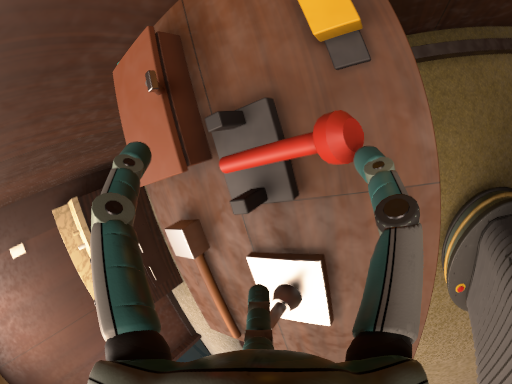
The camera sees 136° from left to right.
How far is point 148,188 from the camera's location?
0.412m

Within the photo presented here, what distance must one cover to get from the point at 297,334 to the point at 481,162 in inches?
39.36

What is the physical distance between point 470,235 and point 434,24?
802mm

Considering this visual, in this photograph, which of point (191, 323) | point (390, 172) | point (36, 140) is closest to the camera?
point (390, 172)

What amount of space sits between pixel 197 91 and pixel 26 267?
8.280 ft

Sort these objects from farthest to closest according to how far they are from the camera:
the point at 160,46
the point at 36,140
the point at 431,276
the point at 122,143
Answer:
the point at 122,143
the point at 36,140
the point at 160,46
the point at 431,276

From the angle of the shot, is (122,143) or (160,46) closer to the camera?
(160,46)

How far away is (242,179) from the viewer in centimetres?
24.9

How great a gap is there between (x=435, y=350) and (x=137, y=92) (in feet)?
6.566

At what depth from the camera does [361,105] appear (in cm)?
17.1

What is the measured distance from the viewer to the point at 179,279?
2145 millimetres

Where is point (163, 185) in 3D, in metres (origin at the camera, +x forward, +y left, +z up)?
(0.376, 0.171, 0.012)

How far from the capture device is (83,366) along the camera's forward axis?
1.313 m

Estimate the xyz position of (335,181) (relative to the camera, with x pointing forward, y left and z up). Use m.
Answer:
(0.208, -0.080, 0.011)

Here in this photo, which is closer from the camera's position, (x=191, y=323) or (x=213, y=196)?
(x=213, y=196)

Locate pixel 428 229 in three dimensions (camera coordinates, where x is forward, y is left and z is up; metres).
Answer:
(0.166, -0.172, -0.037)

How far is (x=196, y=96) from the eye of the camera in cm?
26.9

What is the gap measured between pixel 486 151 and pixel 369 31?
3.154ft

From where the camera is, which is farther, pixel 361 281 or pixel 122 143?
pixel 122 143

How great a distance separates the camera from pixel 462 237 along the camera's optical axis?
1.715 feet

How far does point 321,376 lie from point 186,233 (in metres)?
0.323

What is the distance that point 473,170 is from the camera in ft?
1.940

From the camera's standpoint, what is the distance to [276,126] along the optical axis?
0.210 m
